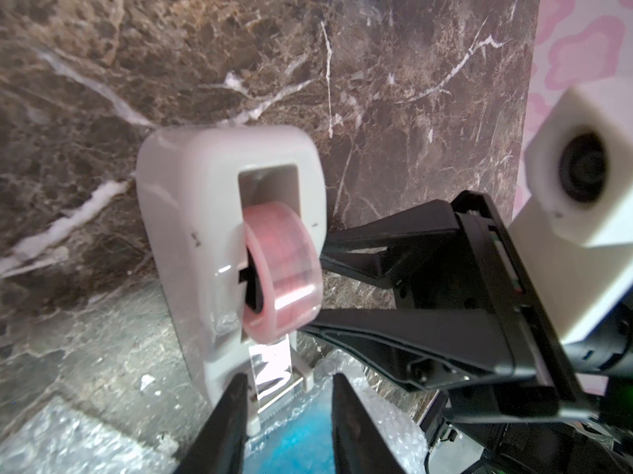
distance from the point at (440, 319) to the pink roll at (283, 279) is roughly 2.8 in
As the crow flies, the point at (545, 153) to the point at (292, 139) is 3.2 in.
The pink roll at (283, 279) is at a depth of 3.1 in.
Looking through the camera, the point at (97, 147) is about 3.4 in away.
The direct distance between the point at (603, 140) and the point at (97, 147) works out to 6.0 in.
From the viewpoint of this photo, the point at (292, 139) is 3.3 in away.
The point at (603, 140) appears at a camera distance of 3.1 in.
